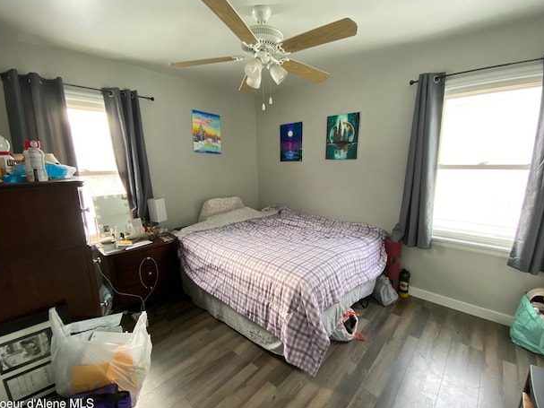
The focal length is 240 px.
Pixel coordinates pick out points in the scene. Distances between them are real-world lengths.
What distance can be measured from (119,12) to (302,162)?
2.33m

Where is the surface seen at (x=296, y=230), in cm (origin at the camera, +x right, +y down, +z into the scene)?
(28, 30, 275)

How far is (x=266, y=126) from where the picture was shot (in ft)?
12.2

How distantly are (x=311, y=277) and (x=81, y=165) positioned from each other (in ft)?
7.80

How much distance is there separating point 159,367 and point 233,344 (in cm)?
54

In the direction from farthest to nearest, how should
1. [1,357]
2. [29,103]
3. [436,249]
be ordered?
[436,249] → [29,103] → [1,357]

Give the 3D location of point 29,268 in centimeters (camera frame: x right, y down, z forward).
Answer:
(-120, 32, 120)

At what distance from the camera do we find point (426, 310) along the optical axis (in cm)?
230

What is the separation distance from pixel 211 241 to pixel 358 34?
222 centimetres

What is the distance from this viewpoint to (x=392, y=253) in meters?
2.49

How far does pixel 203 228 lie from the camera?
2721 mm

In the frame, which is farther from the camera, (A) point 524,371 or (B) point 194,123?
(B) point 194,123

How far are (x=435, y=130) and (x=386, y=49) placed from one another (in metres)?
0.89

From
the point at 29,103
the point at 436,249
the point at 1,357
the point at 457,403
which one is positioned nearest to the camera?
the point at 1,357

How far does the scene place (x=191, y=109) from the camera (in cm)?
307

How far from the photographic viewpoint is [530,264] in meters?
1.85

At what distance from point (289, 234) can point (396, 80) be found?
1929 mm

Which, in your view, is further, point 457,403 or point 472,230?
point 472,230

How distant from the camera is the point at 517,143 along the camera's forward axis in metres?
1.95

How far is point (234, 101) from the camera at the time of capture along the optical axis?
3514mm

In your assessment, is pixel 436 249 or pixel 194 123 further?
pixel 194 123

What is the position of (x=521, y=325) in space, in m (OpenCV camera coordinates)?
(1.93, 0.94, 1.80)

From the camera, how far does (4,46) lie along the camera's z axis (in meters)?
1.93
